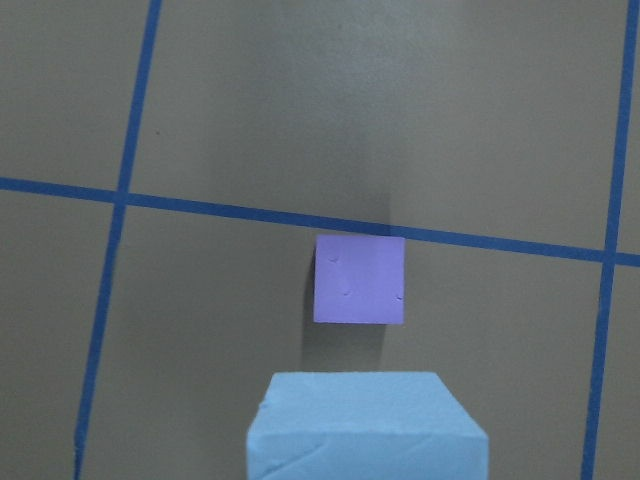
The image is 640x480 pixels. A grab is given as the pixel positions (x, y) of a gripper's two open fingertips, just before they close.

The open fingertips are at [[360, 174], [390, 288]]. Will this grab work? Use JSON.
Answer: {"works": false, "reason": "finger_hits_object"}

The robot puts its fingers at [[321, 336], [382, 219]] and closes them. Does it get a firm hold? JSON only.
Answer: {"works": true}

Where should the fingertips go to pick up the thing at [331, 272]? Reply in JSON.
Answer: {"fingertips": [[299, 276], [411, 279]]}

